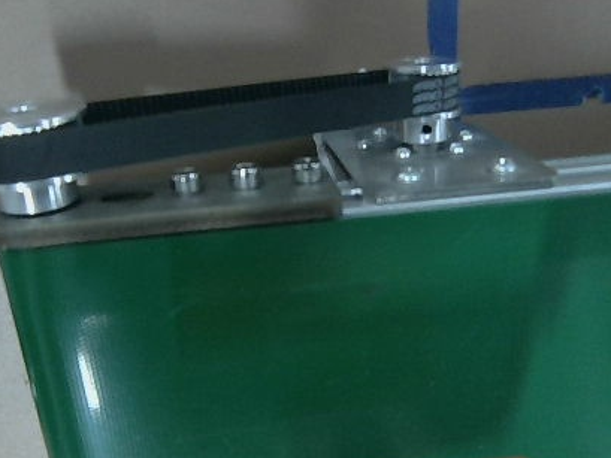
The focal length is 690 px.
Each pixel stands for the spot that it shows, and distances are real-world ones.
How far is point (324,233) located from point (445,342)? 1.8 inches
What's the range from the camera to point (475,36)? 8.8 inches
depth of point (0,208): 6.1 inches
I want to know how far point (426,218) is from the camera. 6.5 inches
